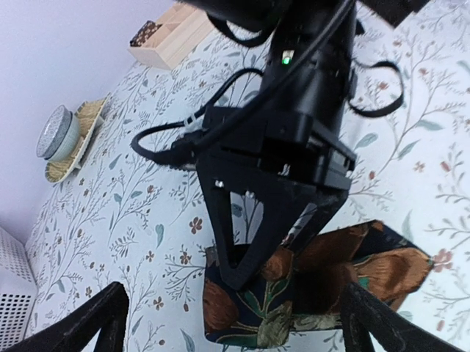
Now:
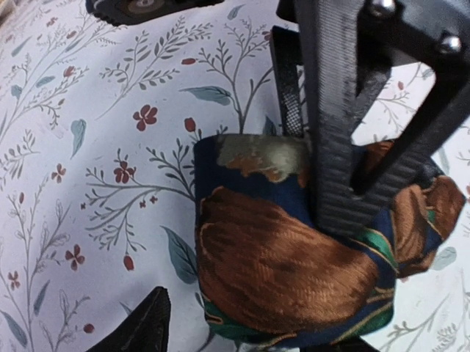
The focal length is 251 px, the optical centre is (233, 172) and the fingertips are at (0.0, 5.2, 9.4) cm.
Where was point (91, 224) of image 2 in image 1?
[168, 286]
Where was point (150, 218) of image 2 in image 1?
[197, 284]
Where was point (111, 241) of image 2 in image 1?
[177, 295]
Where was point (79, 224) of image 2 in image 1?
[161, 285]
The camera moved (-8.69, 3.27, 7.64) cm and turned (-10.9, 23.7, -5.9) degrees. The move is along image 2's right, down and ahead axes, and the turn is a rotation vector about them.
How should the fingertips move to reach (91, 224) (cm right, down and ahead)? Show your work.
Match in image 1: (168, 286)
Lens distortion: large, but it has little effect on this depth
Without the rotation = (168, 286) rotated by (10.9, -23.7, 5.9) degrees = (34, 237)
Parallax in x = 34 − 91 = -57 px
Pixels from centre = 34 − 233 = -199 px
Depth = (focal length × move right − pixels from centre × move ahead) ÷ parallax = (251 × (-8.69) − (-199) × 7.64) ÷ (-57) = (-2181.19 − (-1520.36)) ÷ (-57) = -660.83 ÷ (-57) = 11.6 cm
Right of the camera ≈ -7.5 cm
Down from the camera ≈ 2.8 cm
From the fingertips = (right, down, depth) − fingertips = (-7.5, 2.8, 11.6) − (0.0, 5.2, 9.4) = (-7.5, -2.4, 2.2) cm
Between the fingers? no
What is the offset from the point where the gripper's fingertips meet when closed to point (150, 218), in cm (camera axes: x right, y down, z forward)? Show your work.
Match in image 1: (197, 284)
Lens distortion: large, but it has little effect on this depth
Without the rotation = (197, 284) rotated by (10.9, -23.7, 5.9) degrees = (73, 233)
Parallax in x = 73 − 150 = -77 px
Pixels from centre = 73 − 233 = -160 px
Depth = (focal length × move right − pixels from centre × move ahead) ÷ parallax = (251 × (-8.69) − (-160) × 7.64) ÷ (-77) = (-2181.19 − (-1222.4)) ÷ (-77) = -958.79 ÷ (-77) = 12.5 cm
Right of the camera ≈ -4.3 cm
Down from the camera ≈ 2.4 cm
From the fingertips = (right, down, depth) − fingertips = (-4.3, 2.4, 12.5) − (0.0, 5.2, 9.4) = (-4.3, -2.8, 3.1) cm
Between the fingers? no
